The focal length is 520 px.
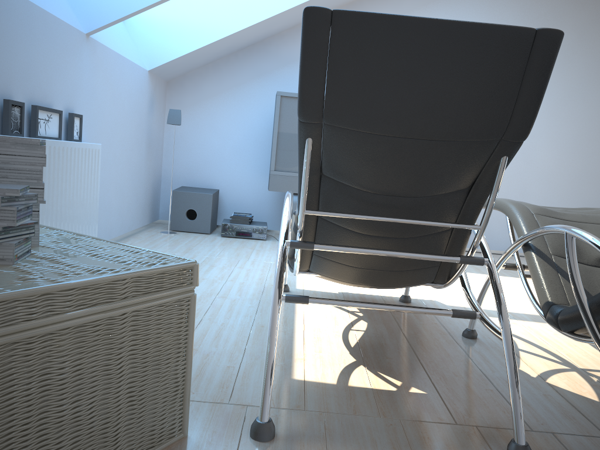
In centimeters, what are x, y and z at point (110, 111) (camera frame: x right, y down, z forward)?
(-144, -87, 395)

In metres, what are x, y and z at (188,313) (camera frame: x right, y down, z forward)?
(-0.31, 0.24, 1.43)

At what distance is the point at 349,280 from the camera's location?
2.16m

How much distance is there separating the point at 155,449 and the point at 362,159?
1.06 metres

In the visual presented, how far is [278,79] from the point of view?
545 cm

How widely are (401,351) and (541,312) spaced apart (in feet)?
2.03

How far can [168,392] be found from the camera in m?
1.40

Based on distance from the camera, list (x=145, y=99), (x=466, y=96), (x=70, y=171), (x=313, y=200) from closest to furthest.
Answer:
(x=466, y=96)
(x=313, y=200)
(x=70, y=171)
(x=145, y=99)

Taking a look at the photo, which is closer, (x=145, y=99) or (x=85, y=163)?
(x=85, y=163)

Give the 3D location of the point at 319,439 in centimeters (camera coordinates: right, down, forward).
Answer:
(6, 63, 153)

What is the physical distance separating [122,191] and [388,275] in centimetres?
299

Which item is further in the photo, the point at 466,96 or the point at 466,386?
the point at 466,386

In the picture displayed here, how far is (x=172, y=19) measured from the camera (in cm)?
472

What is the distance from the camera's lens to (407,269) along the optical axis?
208 centimetres

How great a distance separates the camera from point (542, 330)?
9.48 feet

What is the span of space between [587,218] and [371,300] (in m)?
1.30

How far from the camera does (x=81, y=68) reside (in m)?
3.39

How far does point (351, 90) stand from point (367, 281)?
0.88 meters

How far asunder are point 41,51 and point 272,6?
7.89 ft

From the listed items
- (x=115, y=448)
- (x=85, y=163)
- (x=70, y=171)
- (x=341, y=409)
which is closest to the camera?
(x=115, y=448)

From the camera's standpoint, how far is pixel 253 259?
13.5ft

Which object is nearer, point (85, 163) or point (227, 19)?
point (85, 163)

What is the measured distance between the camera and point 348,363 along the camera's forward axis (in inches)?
84.2
